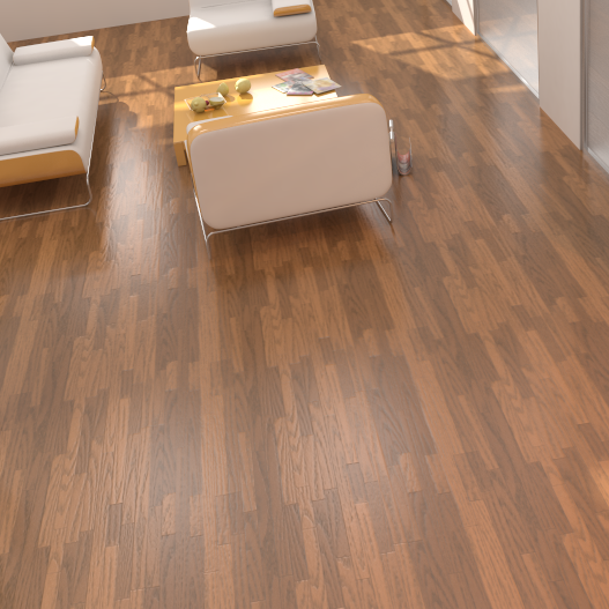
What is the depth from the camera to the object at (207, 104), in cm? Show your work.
Opposite edges: (188, 106), (224, 98)
Real size across the line of sight ~ 23.0 cm
Size in pixels = sqrt((224 - 188)**2 + (106 - 98)**2) = 37 px
Focal length ~ 1020 px
Distance = focal length * real size / size in pixels = 1020 * 23.0 / 37 = 634.1 cm
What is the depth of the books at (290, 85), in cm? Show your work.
Opposite edges: (272, 88), (311, 88)
Real size across the line of sight ~ 24.5 cm
Size in pixels = 311 - 272 = 39 px
Distance = focal length * real size / size in pixels = 1020 * 24.5 / 39 = 640.8 cm
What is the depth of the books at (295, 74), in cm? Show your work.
Opposite edges: (278, 77), (312, 74)
Real size across the line of sight ~ 22.2 cm
Size in pixels = sqrt((312 - 278)**2 + (77 - 74)**2) = 34 px
Distance = focal length * real size / size in pixels = 1020 * 22.2 / 34 = 666.0 cm
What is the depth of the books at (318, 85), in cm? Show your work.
Opposite edges: (300, 81), (340, 85)
Real size across the line of sight ~ 24.8 cm
Size in pixels = sqrt((340 - 300)**2 + (85 - 81)**2) = 40 px
Distance = focal length * real size / size in pixels = 1020 * 24.8 / 40 = 632.4 cm
